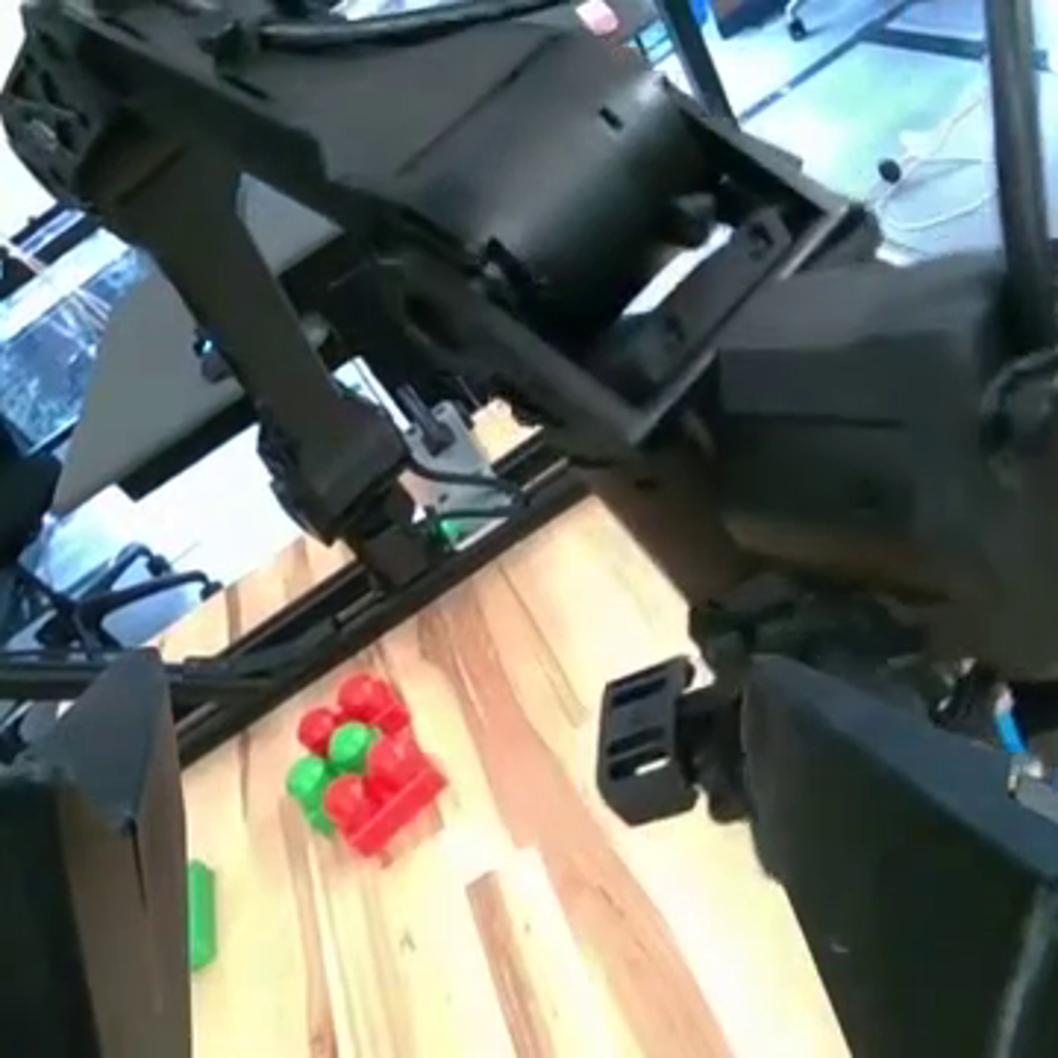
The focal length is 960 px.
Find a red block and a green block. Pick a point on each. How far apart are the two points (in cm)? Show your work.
Red block: pixel (377, 797), depth ≈ 53.7 cm
Green block: pixel (357, 736), depth ≈ 55.8 cm
Difference in the image plane ≈ 3.4 cm
Depth difference = 55.8 - 53.7 = 2.1 cm
Distance = sqrt(difference in the image plane^2 + depth difference^2) = sqrt(3.4^2 + 2.1^2) = 4.0 cm
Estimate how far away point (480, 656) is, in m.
0.606
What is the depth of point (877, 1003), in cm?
7.9
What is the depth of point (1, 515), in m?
2.325
